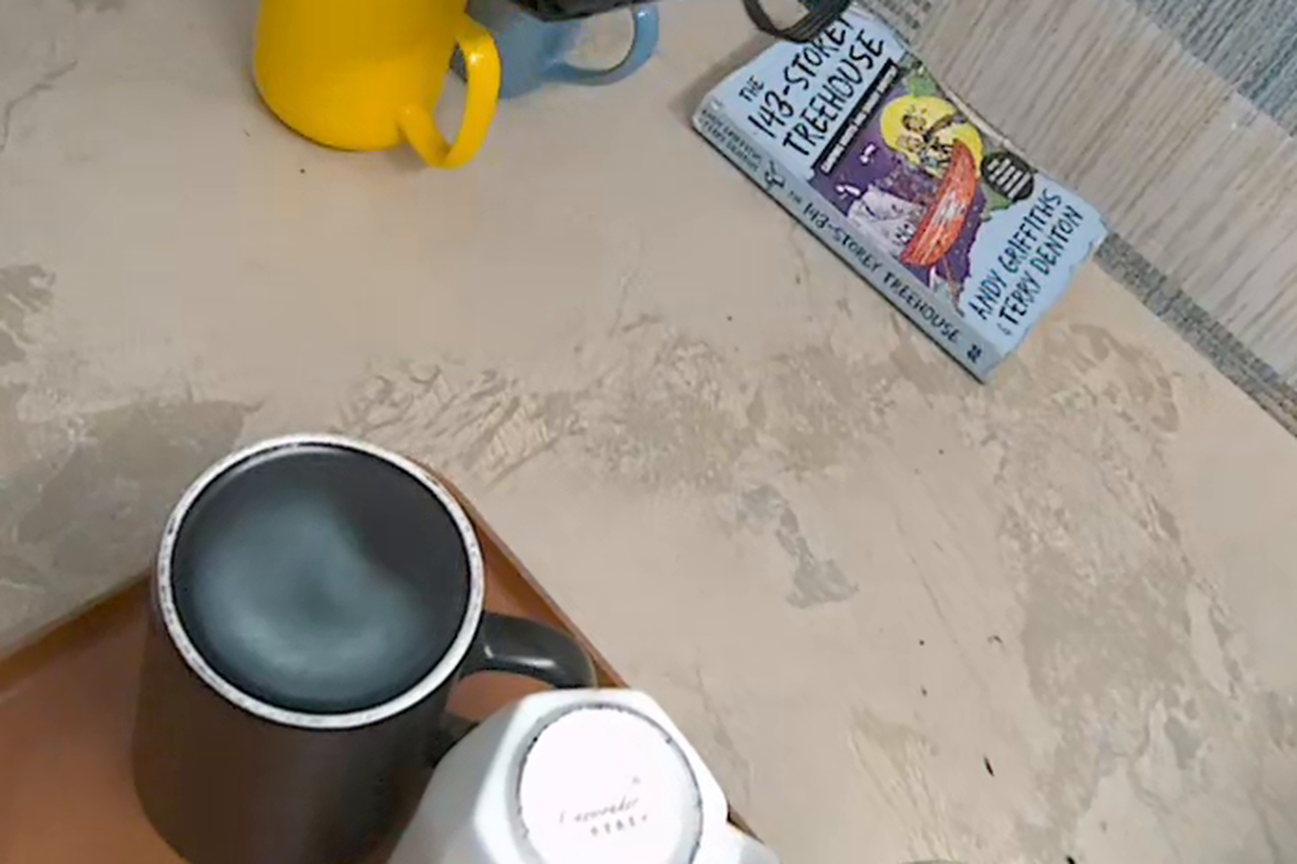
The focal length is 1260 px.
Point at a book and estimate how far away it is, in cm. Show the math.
Pixel: (902, 193)
Endpoints: (762, 53), (1049, 308)
Size in pixels = sqrt((1049 - 762)^2 + (308 - 53)^2) = 384 px
Physical size: about 19.5 cm
Distance = focal length * physical size / size in pixels = 1260 * 19.5 / 384 = 64.0 cm
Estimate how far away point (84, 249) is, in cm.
46.9
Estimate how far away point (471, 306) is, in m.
0.523
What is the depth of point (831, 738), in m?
0.463
